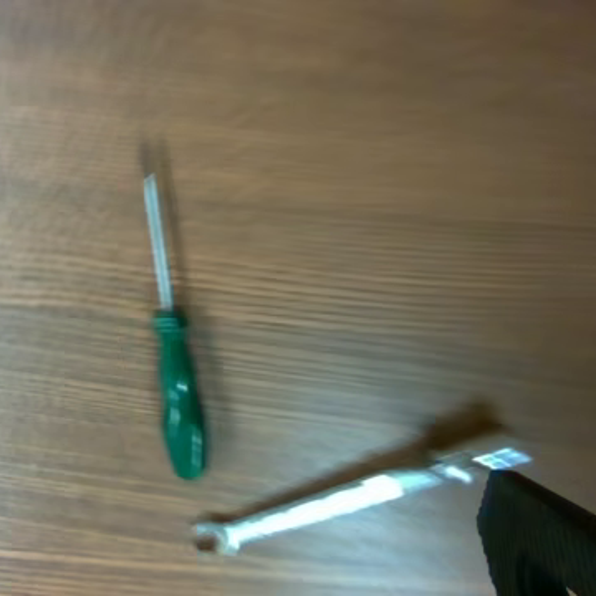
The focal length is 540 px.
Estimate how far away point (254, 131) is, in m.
0.200
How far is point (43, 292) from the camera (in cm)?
21.4
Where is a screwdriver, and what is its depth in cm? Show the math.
Location: (181, 413)
Endpoints: (153, 172), (189, 479)
Apparent size = √((189 - 153)² + (479 - 172)²) = 309 px
Physical size ≈ 12.5 cm
Distance = focal length · physical size / apparent size = 540 · 12.5 / 309 = 21.8 cm
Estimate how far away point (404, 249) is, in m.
0.213
